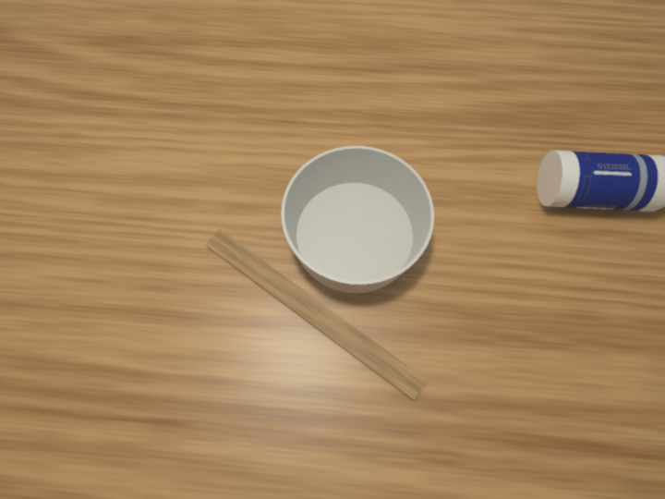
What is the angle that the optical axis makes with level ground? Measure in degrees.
69
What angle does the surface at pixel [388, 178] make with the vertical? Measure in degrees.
8
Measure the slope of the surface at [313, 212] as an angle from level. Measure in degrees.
0
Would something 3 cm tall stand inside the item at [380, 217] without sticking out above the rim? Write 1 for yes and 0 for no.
1
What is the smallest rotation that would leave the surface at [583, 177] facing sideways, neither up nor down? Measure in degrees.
63
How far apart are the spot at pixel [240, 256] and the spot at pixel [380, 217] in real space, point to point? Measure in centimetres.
14
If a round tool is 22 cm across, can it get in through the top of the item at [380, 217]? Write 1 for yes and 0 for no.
0
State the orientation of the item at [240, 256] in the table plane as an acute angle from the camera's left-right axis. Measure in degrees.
36
